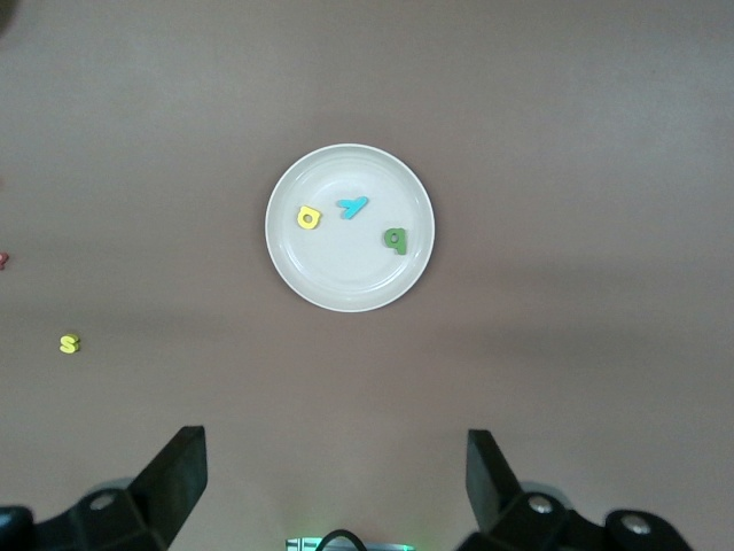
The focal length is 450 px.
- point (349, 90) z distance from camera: 0.503 m
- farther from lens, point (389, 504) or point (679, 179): point (389, 504)
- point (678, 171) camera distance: 0.515 m
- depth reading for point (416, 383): 0.596 m
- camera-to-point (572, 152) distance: 0.513 m
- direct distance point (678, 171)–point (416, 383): 0.409 m
